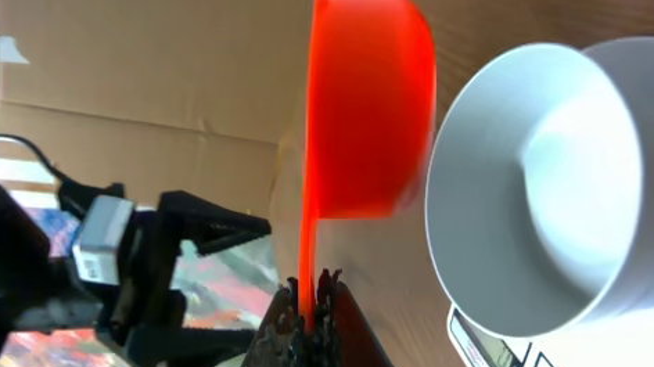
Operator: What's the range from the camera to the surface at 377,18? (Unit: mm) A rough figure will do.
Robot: The distance from the camera to the surface at 377,18 is 98 mm.
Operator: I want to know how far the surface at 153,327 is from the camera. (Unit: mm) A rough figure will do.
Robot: In this image, the depth of the surface at 153,327 is roughly 287 mm.
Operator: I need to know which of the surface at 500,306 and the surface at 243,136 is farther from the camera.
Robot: Out of the surface at 500,306 and the surface at 243,136, the one further from the camera is the surface at 243,136.
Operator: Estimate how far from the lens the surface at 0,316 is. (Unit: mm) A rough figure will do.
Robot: From the look of it, the surface at 0,316 is 328 mm from the camera.
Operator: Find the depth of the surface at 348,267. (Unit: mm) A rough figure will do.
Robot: The depth of the surface at 348,267 is 561 mm.
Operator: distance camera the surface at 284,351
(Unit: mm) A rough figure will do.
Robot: Measured from the camera, the surface at 284,351 is 72 mm away.
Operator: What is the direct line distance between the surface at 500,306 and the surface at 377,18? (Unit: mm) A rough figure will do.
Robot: As the crow flies, the surface at 500,306 to the surface at 377,18 is 158 mm.
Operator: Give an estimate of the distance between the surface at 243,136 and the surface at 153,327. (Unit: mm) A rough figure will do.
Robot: Going straight from the surface at 243,136 to the surface at 153,327 covers 736 mm.
